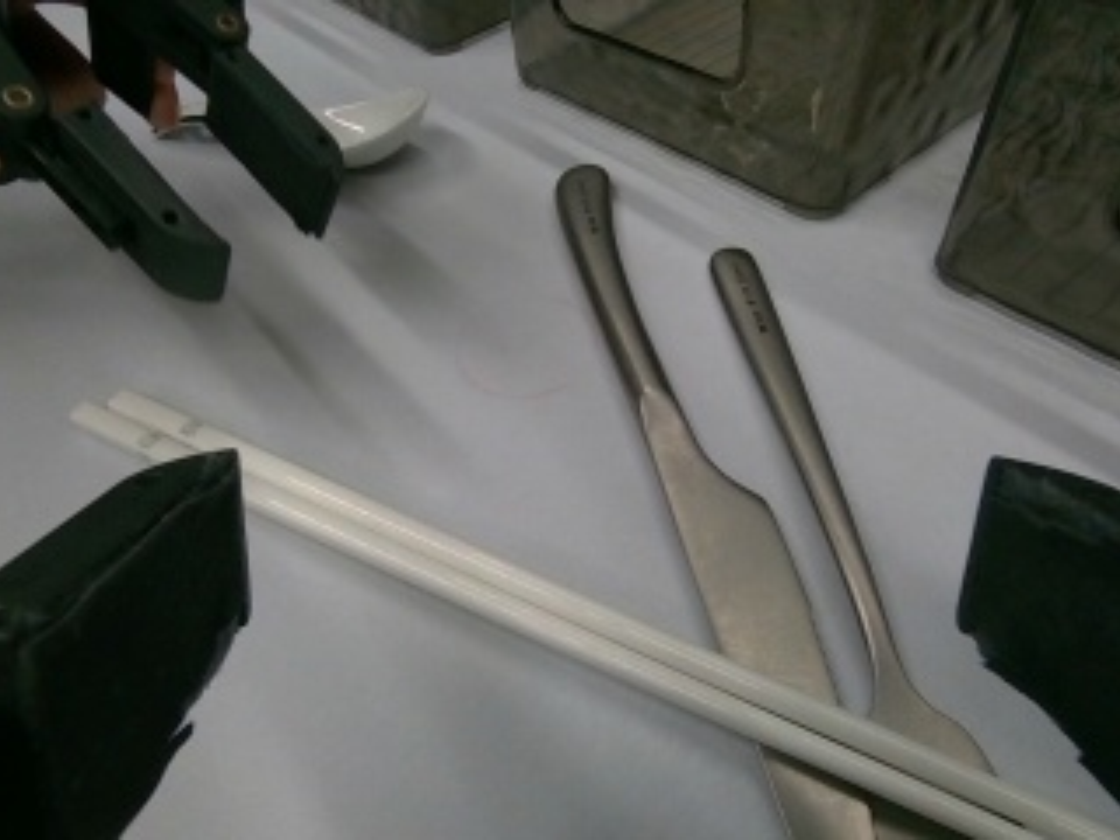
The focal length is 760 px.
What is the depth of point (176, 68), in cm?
18.8
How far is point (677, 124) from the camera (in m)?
0.247
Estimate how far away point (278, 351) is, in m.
0.220
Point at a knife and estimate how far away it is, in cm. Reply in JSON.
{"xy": [743, 568], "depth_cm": 15.7}
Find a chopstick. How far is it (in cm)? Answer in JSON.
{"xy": [831, 740], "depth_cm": 13.4}
